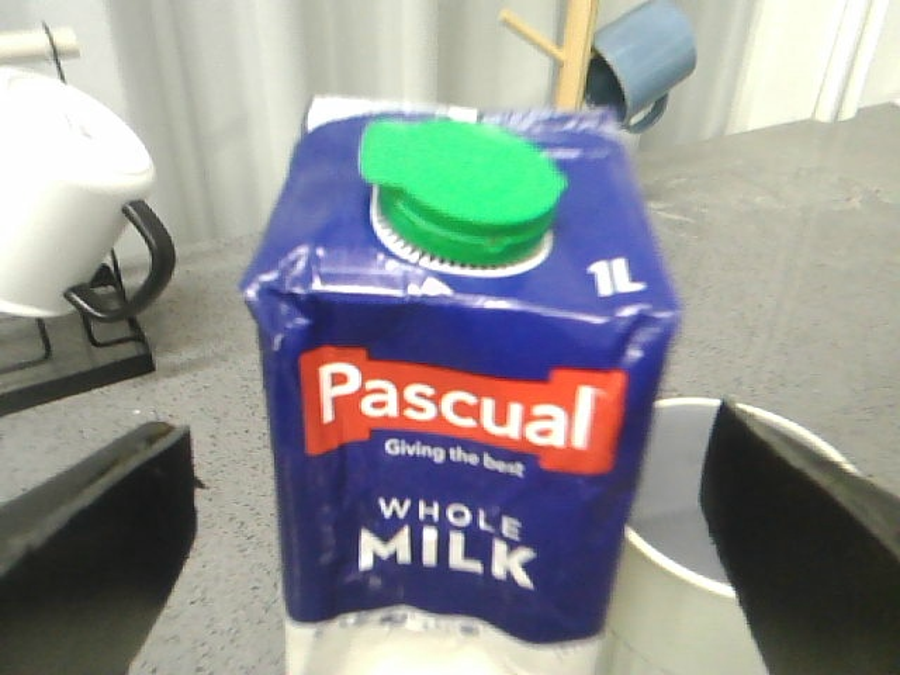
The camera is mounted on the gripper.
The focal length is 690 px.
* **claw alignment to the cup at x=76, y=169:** 6.5 inches left; 0.8 inches up
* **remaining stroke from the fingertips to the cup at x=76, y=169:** 8.7 inches
